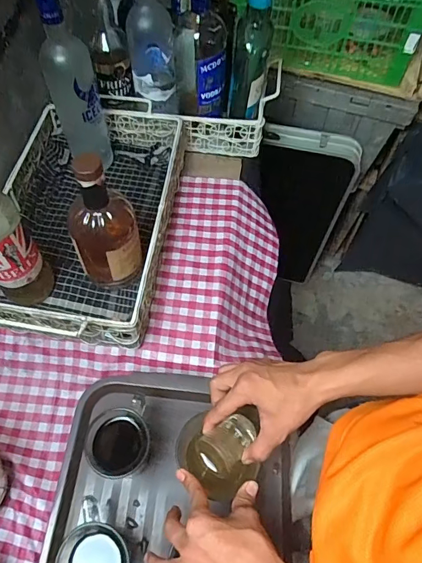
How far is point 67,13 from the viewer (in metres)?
0.651

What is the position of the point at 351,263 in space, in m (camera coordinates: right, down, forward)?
(0.491, -0.064, 1.523)

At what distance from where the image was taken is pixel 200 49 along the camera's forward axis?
66.9 cm

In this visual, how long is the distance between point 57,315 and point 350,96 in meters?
0.838

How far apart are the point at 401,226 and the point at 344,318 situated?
1.127 feet

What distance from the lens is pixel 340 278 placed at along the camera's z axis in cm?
152.7

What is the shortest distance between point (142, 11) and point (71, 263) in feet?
1.301

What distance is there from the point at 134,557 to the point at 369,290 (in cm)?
122.1

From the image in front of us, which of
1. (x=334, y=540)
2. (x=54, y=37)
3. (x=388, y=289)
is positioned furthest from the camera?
(x=388, y=289)

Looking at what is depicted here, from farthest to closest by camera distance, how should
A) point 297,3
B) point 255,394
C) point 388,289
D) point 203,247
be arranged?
point 388,289 → point 297,3 → point 203,247 → point 255,394

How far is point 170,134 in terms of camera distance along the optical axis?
0.748 m

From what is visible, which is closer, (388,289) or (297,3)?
(297,3)

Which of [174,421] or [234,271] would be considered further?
[234,271]

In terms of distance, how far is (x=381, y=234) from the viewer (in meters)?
1.414

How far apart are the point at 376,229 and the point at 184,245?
3.021 feet

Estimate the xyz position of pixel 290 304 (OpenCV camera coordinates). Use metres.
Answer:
(0.266, 0.078, 1.458)

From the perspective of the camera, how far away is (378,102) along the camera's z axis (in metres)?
0.982

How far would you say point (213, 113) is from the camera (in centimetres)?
75.5

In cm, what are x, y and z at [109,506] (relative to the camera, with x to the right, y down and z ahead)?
(-13.0, 28.4, 51.8)

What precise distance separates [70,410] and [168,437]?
0.145 meters

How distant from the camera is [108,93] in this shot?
2.340 feet

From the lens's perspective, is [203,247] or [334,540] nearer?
[334,540]

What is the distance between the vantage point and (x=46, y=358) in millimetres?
590
